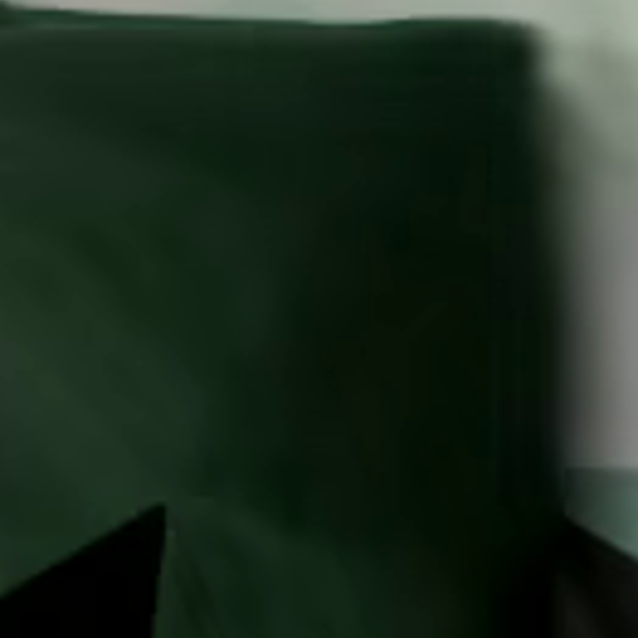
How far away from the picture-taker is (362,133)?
16.6 cm

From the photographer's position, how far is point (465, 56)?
0.499 ft

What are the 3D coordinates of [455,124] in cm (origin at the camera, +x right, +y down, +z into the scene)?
(1.9, -2.7, 15.6)

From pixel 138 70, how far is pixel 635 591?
11.4 cm

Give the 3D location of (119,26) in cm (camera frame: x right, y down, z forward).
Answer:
(-3.4, -5.0, 19.3)

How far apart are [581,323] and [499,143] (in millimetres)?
27

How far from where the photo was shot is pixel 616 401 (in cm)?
15.6

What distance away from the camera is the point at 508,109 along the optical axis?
0.15 metres

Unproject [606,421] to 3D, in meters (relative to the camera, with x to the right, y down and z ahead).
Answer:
(0.041, 0.015, 0.157)

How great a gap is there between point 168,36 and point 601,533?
105mm

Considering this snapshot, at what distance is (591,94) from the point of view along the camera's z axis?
14.3 cm

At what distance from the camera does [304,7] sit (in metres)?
0.17

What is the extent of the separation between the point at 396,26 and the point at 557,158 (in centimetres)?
3.1

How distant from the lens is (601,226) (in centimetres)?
14.8

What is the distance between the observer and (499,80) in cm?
15.0

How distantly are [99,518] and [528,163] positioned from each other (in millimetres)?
122

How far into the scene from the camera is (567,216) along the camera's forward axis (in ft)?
0.49

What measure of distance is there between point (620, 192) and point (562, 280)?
1.5cm
